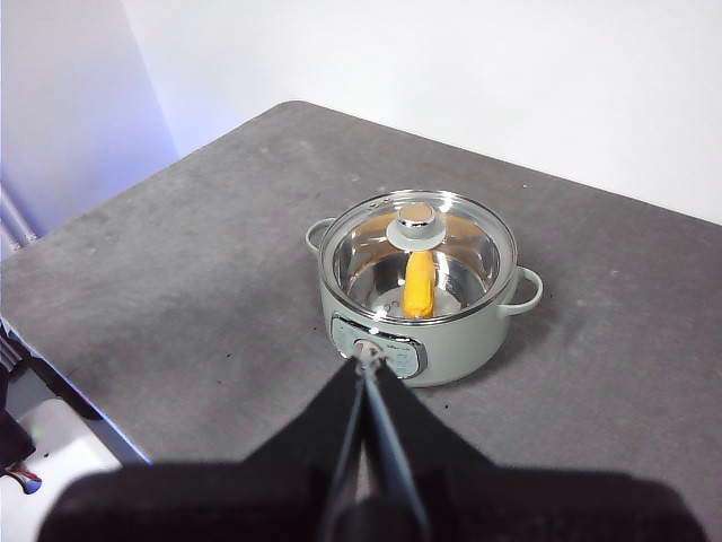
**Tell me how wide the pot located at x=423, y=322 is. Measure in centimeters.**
24.4 cm

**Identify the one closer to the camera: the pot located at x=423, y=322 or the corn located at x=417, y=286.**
the pot

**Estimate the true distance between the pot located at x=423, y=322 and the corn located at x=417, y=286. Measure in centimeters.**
9.8 cm

